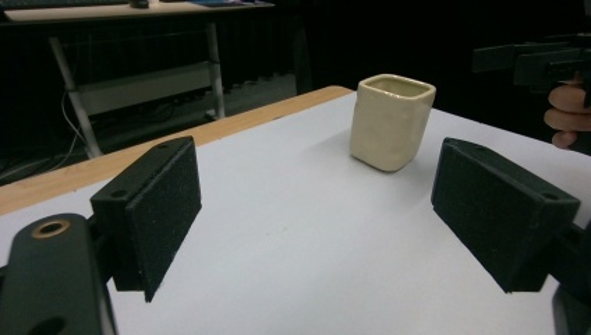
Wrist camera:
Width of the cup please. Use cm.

9.4cm

